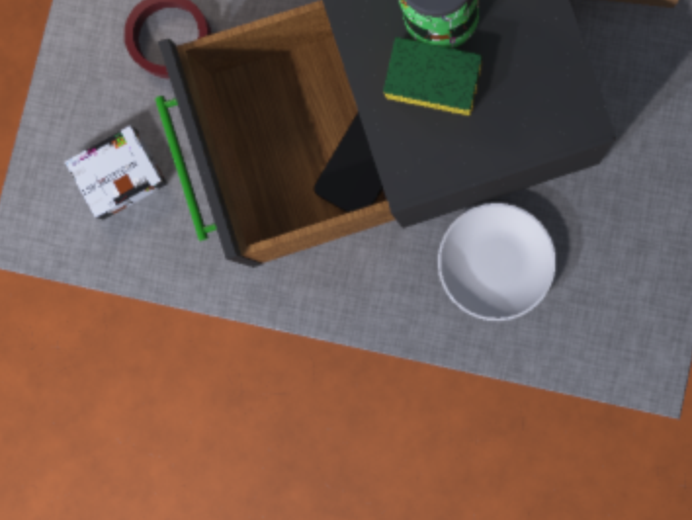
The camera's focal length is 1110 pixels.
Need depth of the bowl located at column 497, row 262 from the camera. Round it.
4 ft
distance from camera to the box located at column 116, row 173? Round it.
4 ft
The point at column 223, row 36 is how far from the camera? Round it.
4 ft
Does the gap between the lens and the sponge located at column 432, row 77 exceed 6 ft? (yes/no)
no
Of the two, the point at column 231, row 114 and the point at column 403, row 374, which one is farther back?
the point at column 403, row 374
